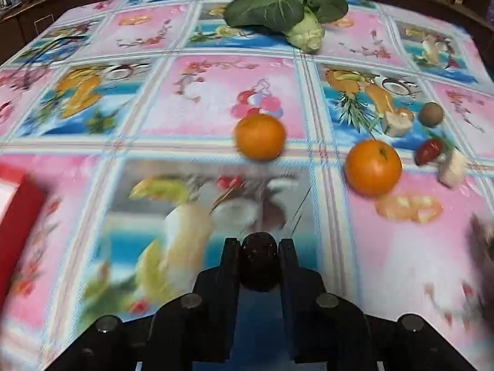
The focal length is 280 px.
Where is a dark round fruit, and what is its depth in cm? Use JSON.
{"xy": [258, 267], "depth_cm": 10.6}
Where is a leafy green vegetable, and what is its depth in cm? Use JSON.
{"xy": [289, 7], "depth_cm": 26.5}
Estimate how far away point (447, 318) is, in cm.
11.5
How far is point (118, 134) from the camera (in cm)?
19.5
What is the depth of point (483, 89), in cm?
29.5
